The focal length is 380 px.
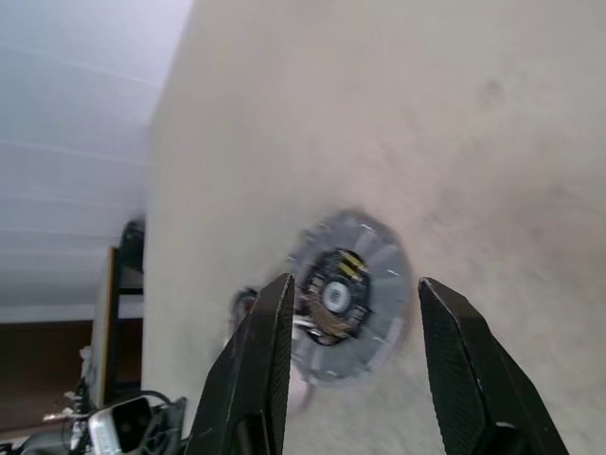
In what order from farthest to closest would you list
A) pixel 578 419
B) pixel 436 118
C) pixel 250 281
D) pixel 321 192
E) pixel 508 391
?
pixel 250 281 > pixel 321 192 > pixel 436 118 > pixel 578 419 > pixel 508 391

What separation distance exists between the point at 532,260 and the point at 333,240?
11.4cm

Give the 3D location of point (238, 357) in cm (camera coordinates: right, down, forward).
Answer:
(-1.1, 2.5, 7.0)

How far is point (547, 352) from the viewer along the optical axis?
5.21 inches

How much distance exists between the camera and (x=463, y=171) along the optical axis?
0.174 meters

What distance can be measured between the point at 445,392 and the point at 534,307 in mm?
82

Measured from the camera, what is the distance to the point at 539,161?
144 millimetres

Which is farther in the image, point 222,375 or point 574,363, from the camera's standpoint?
point 574,363

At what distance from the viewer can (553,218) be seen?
137 mm

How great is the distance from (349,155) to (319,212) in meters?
0.045

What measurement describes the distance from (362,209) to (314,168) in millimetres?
65

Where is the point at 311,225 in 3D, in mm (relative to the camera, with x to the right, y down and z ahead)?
(10, -2, 271)

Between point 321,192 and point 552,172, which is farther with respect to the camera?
point 321,192

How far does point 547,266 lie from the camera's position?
13.6 cm

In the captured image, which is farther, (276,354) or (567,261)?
(567,261)

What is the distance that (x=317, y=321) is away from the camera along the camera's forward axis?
230 mm

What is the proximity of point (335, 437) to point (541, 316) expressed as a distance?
14.4 centimetres

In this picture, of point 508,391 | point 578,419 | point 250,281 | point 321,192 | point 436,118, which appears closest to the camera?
point 508,391

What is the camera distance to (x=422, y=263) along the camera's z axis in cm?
18.5

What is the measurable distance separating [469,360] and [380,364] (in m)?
0.137

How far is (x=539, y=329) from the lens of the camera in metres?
0.136

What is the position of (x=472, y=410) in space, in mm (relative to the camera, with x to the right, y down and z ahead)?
(31, 33, 66)

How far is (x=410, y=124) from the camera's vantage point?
0.667 ft
